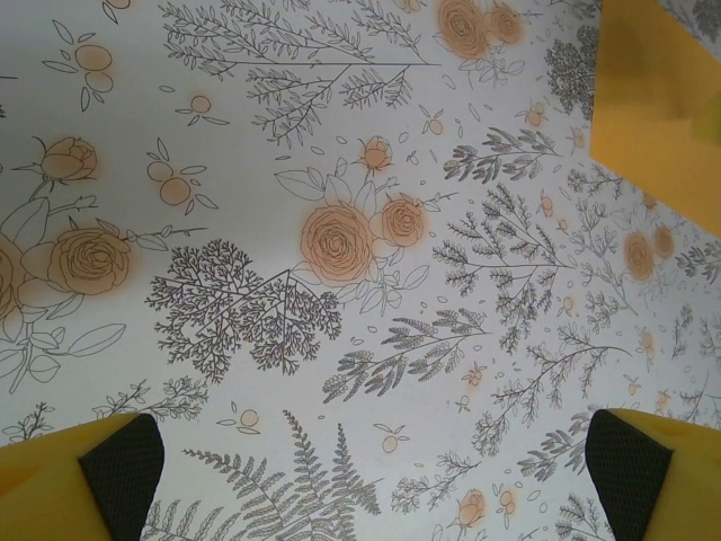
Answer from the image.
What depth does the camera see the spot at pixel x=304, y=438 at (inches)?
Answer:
About 7.9 inches.
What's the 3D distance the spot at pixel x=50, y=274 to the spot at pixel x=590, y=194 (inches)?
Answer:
I get 13.1 inches.
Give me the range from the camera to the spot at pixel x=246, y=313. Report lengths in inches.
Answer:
About 7.6 inches.
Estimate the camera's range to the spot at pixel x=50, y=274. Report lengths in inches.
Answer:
6.4 inches, roughly.
